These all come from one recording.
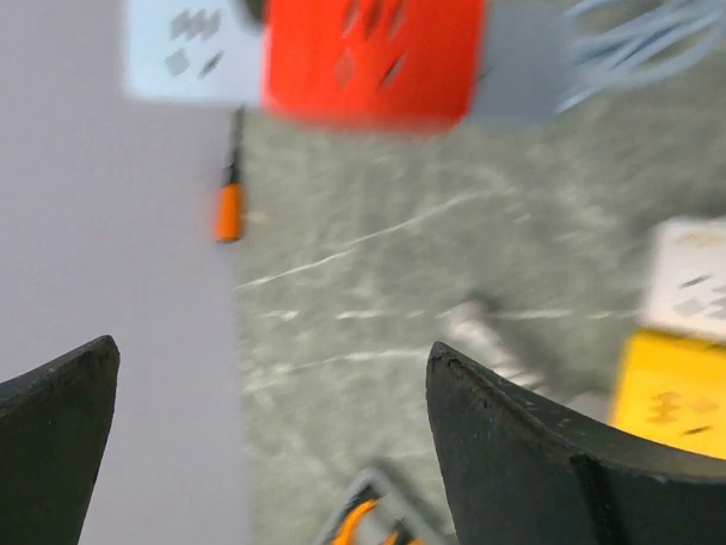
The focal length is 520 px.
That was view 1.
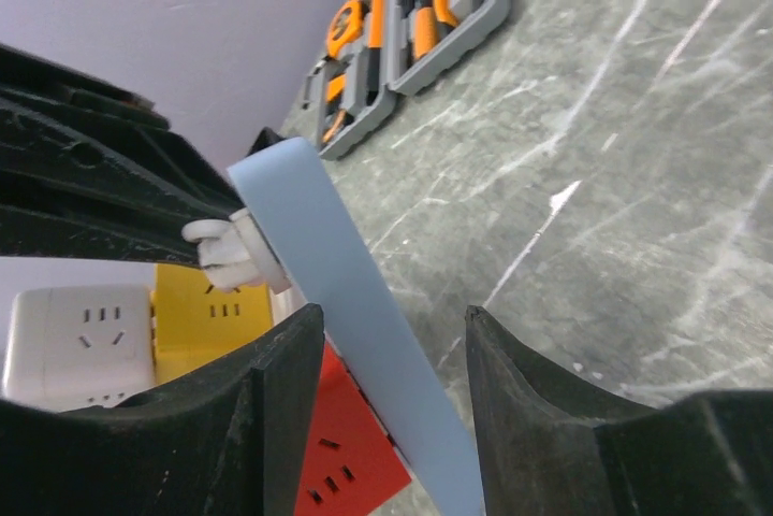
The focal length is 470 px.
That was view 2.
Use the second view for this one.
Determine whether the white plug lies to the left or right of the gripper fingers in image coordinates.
Left

